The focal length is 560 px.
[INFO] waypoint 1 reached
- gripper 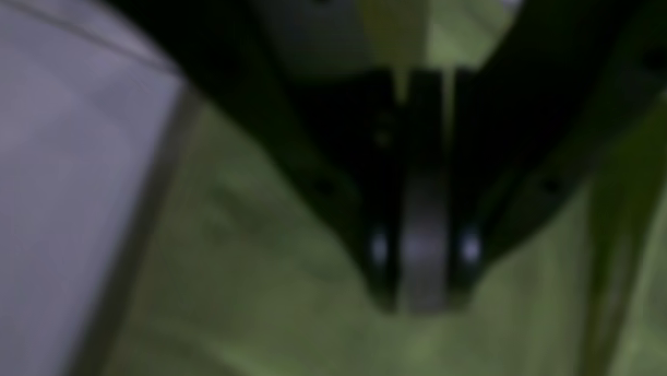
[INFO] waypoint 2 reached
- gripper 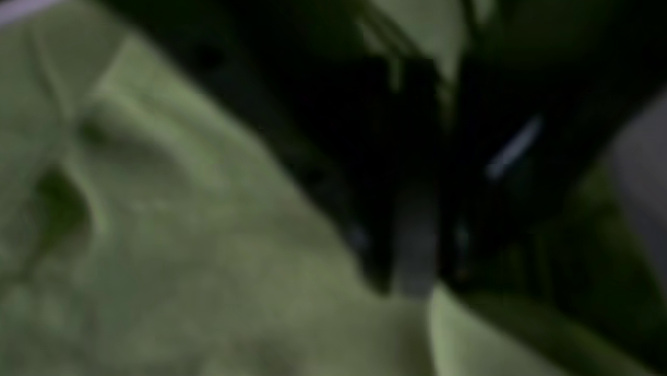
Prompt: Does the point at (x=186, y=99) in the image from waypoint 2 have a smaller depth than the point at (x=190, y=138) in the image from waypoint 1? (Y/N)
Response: N

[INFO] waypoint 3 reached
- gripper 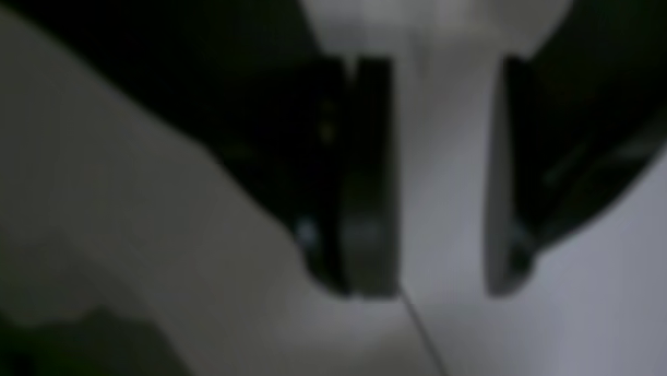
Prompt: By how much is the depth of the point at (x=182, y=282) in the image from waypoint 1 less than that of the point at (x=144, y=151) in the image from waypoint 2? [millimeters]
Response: 40mm

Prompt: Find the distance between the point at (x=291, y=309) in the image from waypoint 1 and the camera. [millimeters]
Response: 120mm

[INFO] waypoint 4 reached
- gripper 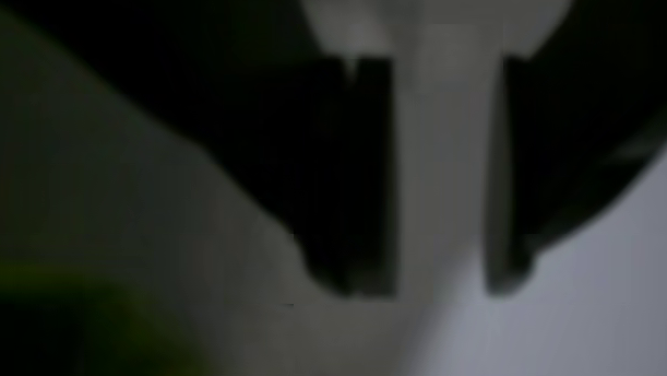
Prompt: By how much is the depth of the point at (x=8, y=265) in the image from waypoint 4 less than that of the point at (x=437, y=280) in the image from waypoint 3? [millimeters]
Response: 33mm

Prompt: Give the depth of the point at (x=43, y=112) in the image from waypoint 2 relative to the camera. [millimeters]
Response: 169mm

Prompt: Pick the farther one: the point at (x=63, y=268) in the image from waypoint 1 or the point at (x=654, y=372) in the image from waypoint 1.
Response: the point at (x=654, y=372) in the image from waypoint 1

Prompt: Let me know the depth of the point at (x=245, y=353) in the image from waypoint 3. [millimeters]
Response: 157mm

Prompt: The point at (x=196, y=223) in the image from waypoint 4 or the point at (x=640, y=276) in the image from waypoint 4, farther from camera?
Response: the point at (x=640, y=276) in the image from waypoint 4

